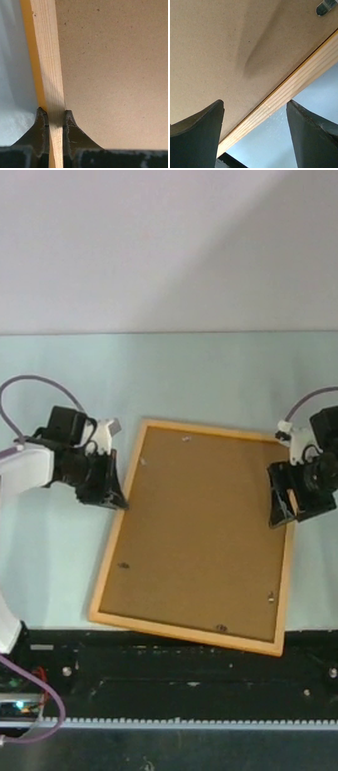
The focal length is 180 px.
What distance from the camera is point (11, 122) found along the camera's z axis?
13.8 centimetres

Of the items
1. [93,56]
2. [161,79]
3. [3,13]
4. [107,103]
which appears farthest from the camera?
[161,79]

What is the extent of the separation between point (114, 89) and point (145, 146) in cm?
14.0

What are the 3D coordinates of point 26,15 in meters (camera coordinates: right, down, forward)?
(-0.035, -0.042, 0.110)

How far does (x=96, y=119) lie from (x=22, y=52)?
10.5cm

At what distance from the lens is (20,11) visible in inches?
4.43

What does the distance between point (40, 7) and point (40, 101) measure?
0.068 meters

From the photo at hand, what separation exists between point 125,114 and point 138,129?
0.047 meters

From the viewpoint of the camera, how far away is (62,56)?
137 millimetres

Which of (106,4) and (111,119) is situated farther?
(111,119)

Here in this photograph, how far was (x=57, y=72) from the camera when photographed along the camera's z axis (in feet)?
0.409

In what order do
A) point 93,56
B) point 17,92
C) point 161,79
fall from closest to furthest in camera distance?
point 17,92 → point 93,56 → point 161,79

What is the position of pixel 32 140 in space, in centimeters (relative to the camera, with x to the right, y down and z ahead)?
(-2.4, 2.6, 8.3)

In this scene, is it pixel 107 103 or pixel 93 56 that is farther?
pixel 107 103

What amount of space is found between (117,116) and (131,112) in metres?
0.022

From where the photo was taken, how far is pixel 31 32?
112 millimetres

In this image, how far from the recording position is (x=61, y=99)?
0.441ft

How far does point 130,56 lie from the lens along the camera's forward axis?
183 millimetres

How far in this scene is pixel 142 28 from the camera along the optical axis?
0.177 m

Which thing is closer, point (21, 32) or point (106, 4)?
point (21, 32)

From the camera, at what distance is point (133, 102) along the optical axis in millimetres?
216

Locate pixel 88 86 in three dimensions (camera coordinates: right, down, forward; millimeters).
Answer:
(3, 2, 164)

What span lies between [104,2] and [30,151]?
0.132 metres
